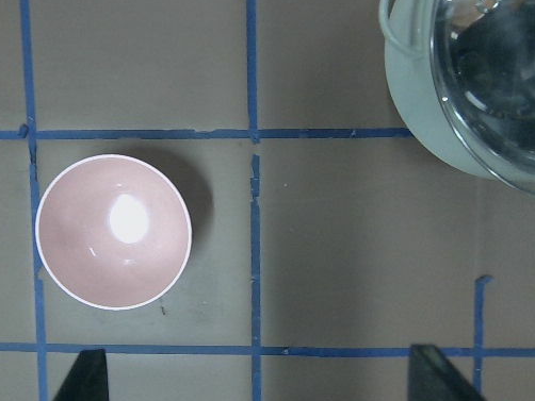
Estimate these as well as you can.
In order to align with the pot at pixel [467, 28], should the arm translate left or right? right
Along the tool's pointing axis, how far past the tip is the pot, in cm? 32.6
In this wrist-cam shot, should you move up or down to point straight at the pot? up
